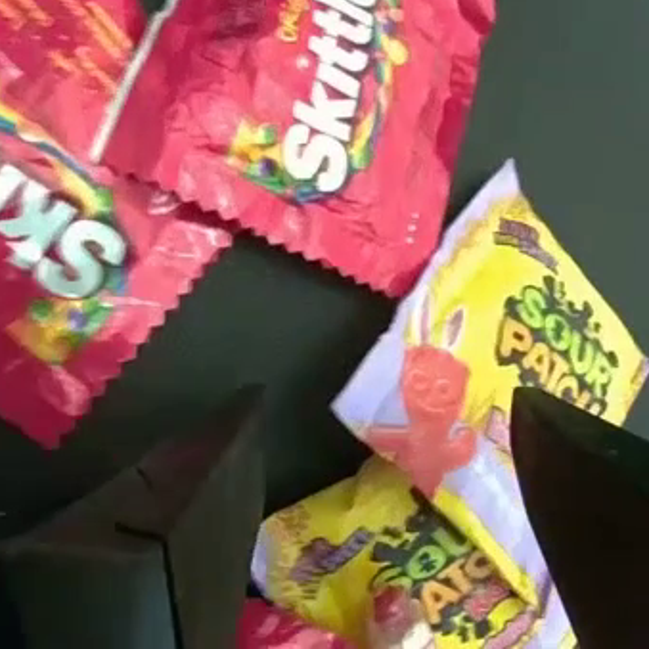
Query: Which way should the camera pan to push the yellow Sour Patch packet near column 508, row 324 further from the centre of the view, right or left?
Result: left
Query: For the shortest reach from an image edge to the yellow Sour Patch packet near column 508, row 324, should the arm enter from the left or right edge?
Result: right
